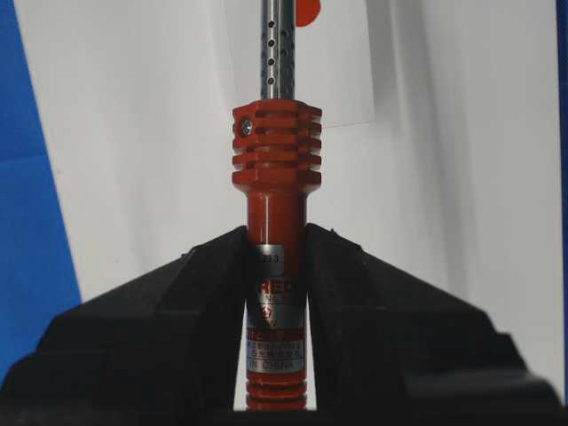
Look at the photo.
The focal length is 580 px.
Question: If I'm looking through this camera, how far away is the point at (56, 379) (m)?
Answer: ~0.071 m

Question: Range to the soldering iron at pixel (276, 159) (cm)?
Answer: ~14.9 cm

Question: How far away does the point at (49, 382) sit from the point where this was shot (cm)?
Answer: ~7.1 cm

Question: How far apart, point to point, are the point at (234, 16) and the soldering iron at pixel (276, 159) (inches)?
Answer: ~3.7 in

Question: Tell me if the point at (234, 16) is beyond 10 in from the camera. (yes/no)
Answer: no

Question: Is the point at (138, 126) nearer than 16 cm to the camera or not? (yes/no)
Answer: no

